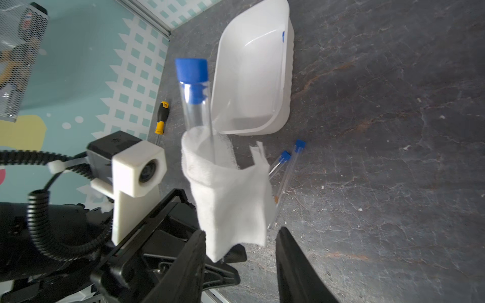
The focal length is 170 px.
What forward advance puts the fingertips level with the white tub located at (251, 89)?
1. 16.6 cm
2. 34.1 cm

2. 34.1 cm

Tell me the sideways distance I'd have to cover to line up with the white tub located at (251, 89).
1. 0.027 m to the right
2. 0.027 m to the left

1. 0.027 m to the right

